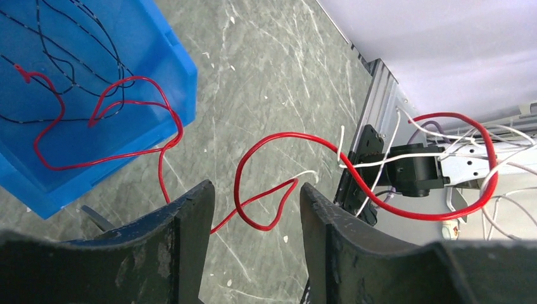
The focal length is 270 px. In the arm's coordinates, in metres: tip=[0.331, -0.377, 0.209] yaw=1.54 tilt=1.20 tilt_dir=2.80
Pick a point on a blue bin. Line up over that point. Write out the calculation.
Blue bin: at (153, 55)
Going straight down, the gripper lands at: (154, 196)
Gap right in the image ≈ -0.035 m
Gap up in the image ≈ 0.121 m
Image right, in the arm's axes = (cos(yaw), sin(yaw)) = (cos(1.54), sin(1.54)) = (0.031, 1.000)
Image up, in the arm's axes = (-sin(yaw), cos(yaw)) = (-1.000, 0.031)
Move = gap right · image right + gap up · image up = -0.035 · (0.031, 1.000) + 0.121 · (-1.000, 0.031) = (-0.122, -0.031) m
New position = tip + move = (0.331, -0.377) + (-0.122, -0.031) = (0.209, -0.408) m
Length of the move = √((-0.122)² + (-0.031)²) = 0.126 m
Lined up before moving (within 0.02 m)? 0.126 ≥ 0.02, so no
